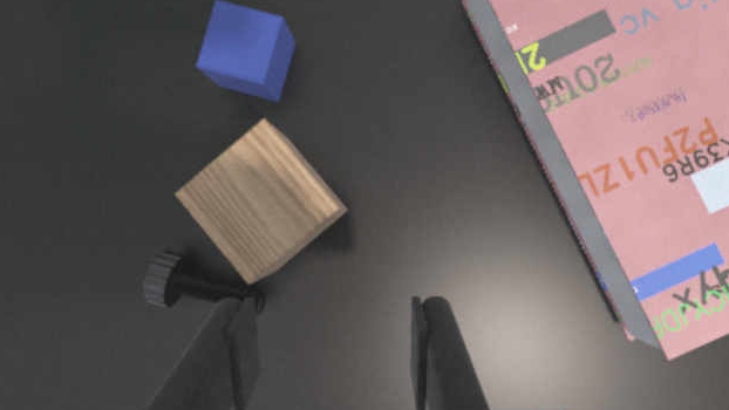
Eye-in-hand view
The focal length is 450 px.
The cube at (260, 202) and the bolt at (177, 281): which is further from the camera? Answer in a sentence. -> Looking at the cube at (260, 202) and the bolt at (177, 281), the one further back is the bolt.
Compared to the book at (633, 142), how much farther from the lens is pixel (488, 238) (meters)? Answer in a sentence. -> The distance from the camera to pixel (488, 238) exceeds that to the book at (633, 142) by 0.029m.
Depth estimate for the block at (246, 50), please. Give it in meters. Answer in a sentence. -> The distance between the lens and the block at (246, 50) is 0.184m.
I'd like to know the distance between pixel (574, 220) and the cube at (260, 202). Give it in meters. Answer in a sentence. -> A straight line from pixel (574, 220) to the cube at (260, 202) would be 0.139m long.
